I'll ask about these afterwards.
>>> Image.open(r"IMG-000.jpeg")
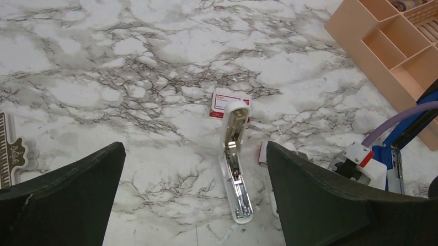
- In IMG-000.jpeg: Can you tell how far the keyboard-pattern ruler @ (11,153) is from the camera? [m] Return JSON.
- {"value_m": 0.319}
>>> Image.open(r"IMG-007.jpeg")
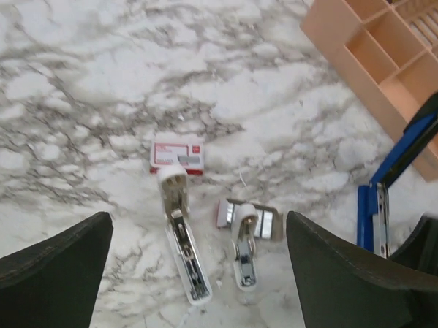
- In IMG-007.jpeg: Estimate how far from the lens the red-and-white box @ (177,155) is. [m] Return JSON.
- {"value_m": 0.402}
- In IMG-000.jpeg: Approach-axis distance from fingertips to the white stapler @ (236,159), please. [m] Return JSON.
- {"value_m": 0.089}
